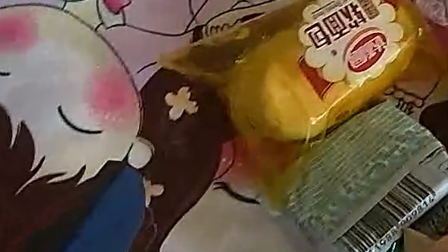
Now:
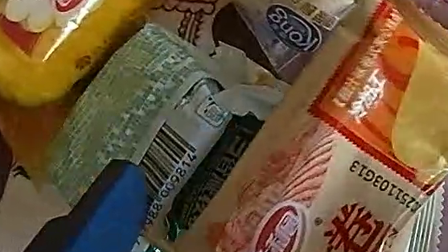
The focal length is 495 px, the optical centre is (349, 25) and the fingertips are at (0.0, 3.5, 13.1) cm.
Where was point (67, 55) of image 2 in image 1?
[340, 107]
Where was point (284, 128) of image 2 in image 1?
out of view
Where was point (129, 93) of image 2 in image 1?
[374, 147]
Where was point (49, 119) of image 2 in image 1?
[291, 152]
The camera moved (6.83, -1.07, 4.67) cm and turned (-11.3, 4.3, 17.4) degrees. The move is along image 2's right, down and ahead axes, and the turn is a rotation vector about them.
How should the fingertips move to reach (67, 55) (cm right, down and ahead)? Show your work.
In image 1: (340, 107)
Lens distortion: too large to triangulate
Depth by eye ≈ 12.5 cm
Right of the camera ≈ -8.0 cm
Down from the camera ≈ 0.8 cm
Offset = (right, down, depth) - fingertips = (-8.0, 0.8, 12.5) - (0.0, 3.5, 13.1) = (-8.0, -2.7, -0.6) cm
Would the fingertips close on that exact spot? no
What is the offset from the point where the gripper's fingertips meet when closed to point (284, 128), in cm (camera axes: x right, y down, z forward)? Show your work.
In image 1: out of view, so can't triangulate
Depth by eye ≈ 10.9 cm
Right of the camera = (x - centre x) × depth / focal length = (284 - 349) × 10.9 / 495 = -1.4 cm
Down from the camera = (y - centre y) × depth / focal length = (128 - 25) × 10.9 / 495 = 2.3 cm
Offset = (right, down, depth) - fingertips = (-1.4, 2.3, 10.9) - (0.0, 3.5, 13.1) = (-1.4, -1.2, -2.2) cm
Would the fingertips close on that exact spot? maybe
